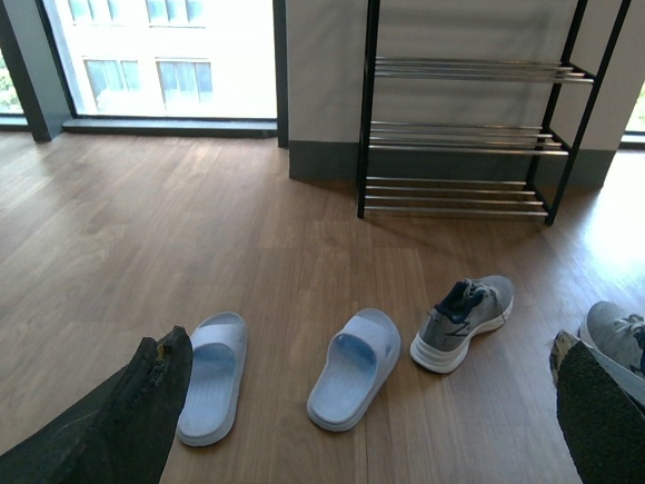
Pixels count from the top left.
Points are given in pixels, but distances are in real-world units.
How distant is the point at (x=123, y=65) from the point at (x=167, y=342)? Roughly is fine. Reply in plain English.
A string stretched from the point at (x=167, y=342) to the point at (x=123, y=65) would measure 2.0 m.
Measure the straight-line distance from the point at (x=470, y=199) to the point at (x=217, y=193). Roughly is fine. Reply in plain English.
The actual distance between the point at (x=470, y=199) and the point at (x=217, y=193) is close to 0.7 m.
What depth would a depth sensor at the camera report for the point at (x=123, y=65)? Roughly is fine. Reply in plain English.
The depth of the point at (x=123, y=65) is 1.8 m.
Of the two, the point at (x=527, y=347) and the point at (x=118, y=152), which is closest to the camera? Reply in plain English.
In the depth comparison of the point at (x=527, y=347) and the point at (x=118, y=152), the closer one is the point at (x=527, y=347).
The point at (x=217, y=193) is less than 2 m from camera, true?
yep
